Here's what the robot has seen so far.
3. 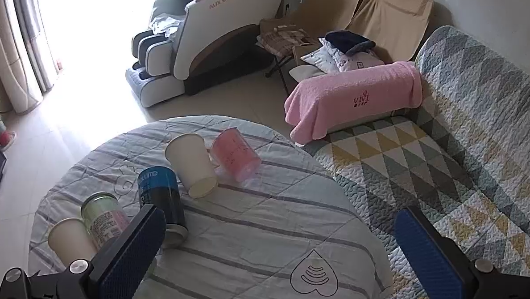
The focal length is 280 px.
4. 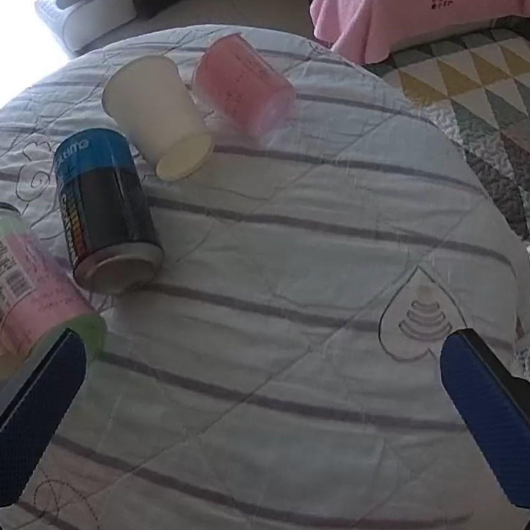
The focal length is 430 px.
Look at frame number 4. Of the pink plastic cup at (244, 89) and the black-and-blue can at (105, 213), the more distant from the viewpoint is the pink plastic cup.
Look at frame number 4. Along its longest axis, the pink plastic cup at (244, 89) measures 3 inches.
